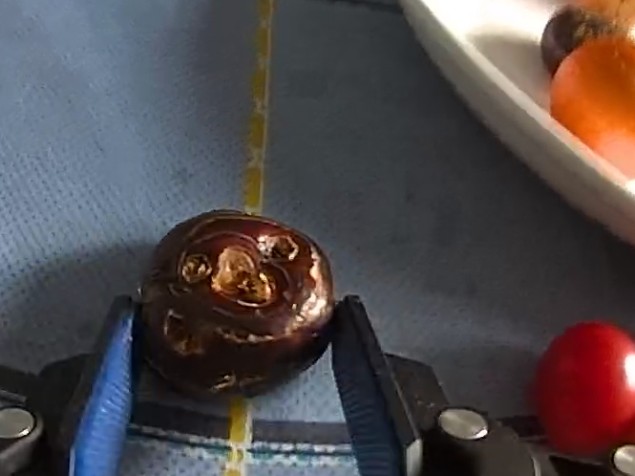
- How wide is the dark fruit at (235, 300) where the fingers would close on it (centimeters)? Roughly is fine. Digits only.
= 4
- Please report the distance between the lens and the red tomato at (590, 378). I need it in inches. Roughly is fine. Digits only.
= 4
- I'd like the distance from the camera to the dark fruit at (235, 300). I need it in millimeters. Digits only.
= 110
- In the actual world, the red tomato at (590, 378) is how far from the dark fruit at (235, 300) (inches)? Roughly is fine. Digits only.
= 3
